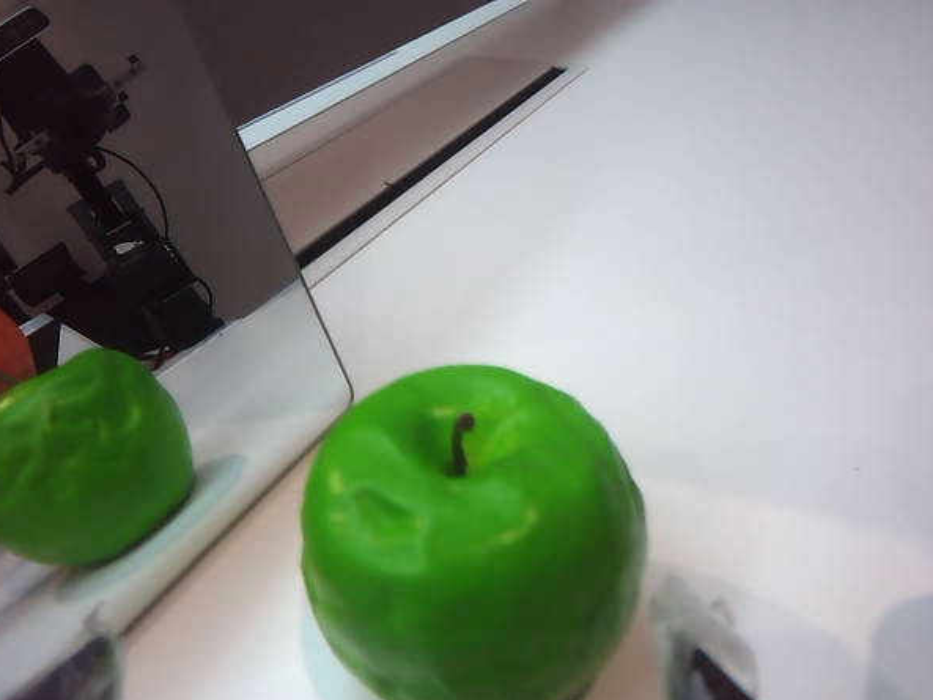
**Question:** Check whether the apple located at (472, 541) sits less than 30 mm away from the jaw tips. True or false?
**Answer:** False.

